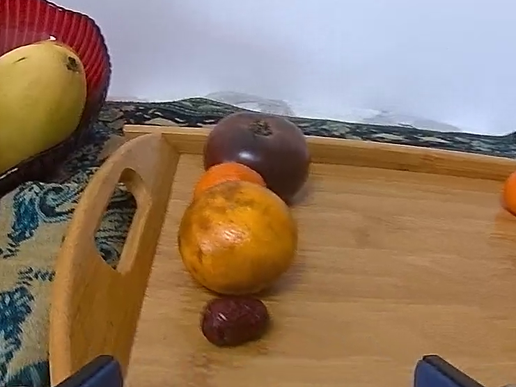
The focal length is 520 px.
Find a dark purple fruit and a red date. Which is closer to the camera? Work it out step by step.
Dark purple fruit: at (256, 155), depth: about 29.6 cm
Red date: at (234, 319), depth: about 21.2 cm
Depths: 21.2 < 29.6
Closer to the camera: red date
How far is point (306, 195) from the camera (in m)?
0.336
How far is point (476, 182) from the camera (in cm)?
38.1
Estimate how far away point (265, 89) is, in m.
0.572
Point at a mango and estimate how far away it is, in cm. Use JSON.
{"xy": [30, 106], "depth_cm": 30.0}
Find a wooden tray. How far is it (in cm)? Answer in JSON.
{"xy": [413, 325], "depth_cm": 24.1}
